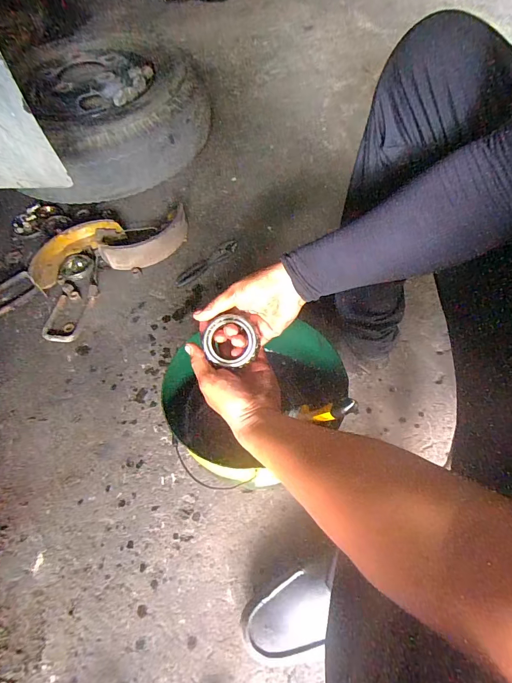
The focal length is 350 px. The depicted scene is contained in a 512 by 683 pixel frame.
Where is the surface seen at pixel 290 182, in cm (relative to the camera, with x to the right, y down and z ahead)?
(11.1, -51.0, 113.6)

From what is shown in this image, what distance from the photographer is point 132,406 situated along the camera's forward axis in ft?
2.391

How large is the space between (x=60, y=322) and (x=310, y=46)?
1713 mm

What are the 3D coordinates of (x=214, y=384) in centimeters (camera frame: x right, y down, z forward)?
(-5.2, 5.3, 43.9)

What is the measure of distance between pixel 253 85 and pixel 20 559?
1.667 metres

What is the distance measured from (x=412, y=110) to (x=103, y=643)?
851mm

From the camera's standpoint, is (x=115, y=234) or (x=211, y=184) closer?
(x=115, y=234)

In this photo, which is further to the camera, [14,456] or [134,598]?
[14,456]

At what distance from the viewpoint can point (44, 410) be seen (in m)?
0.735

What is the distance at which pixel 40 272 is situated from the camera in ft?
2.917

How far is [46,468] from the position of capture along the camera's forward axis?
67.0 cm

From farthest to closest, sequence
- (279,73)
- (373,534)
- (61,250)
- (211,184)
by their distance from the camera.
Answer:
(279,73)
(211,184)
(61,250)
(373,534)

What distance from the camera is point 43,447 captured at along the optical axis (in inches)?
27.28

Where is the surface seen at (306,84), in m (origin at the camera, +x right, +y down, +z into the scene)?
(0.212, -1.079, 1.485)

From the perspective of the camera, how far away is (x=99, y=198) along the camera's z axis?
1.015 m

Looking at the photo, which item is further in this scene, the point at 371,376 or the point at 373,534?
the point at 371,376

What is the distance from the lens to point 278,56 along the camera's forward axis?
1600mm

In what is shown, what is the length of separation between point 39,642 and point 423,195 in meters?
0.797

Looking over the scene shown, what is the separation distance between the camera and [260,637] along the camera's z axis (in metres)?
0.483

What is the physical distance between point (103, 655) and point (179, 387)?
407 millimetres

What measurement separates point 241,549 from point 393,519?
0.432 m

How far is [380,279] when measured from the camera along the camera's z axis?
1.396 ft

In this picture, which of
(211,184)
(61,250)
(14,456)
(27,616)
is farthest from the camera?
(211,184)
